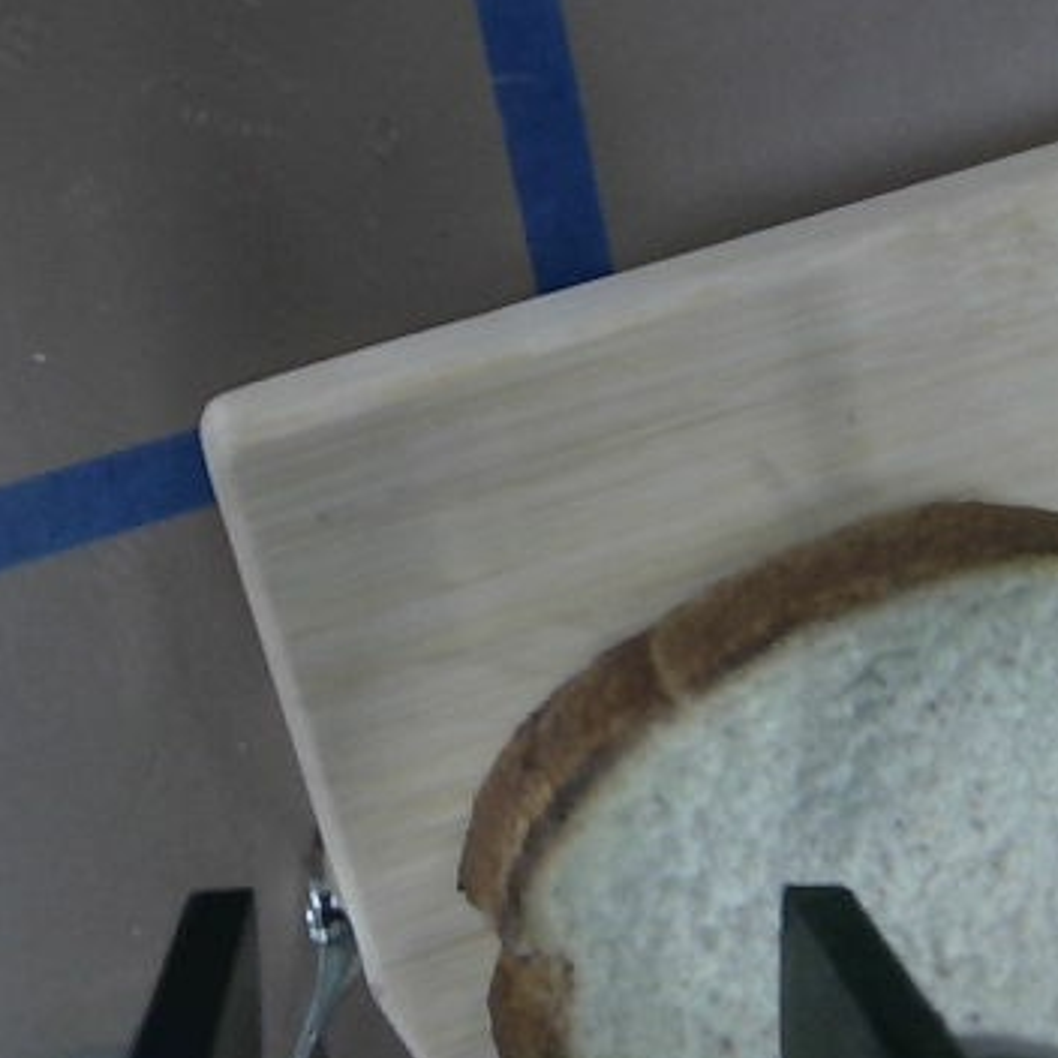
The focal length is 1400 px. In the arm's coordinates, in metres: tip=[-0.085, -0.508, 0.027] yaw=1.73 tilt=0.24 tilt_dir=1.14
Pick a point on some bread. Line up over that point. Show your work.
Bread: pixel (936, 710)
Spot straight below the gripper: (505, 936)
Error right in the picture ≈ 0.055 m
Error up in the picture ≈ 0.022 m
Picture right, in the arm's axes = (cos(yaw), sin(yaw)) = (cos(1.73), sin(1.73)) = (-0.159, 0.987)
Picture up, in the arm's axes = (-sin(yaw), cos(yaw)) = (-0.987, -0.159)
Move = error right · picture right + error up · picture up = 0.055 · (-0.159, 0.987) + 0.022 · (-0.987, -0.159) = (-0.030, 0.051) m
Goal = tip + move = (-0.085, -0.508) + (-0.030, 0.051) = (-0.115, -0.457) m
Length of the move = √((-0.030)² + 0.051²) = 0.059 m
Lined up to begin with (within 0.02 m)? 0.059 ≥ 0.02, so no
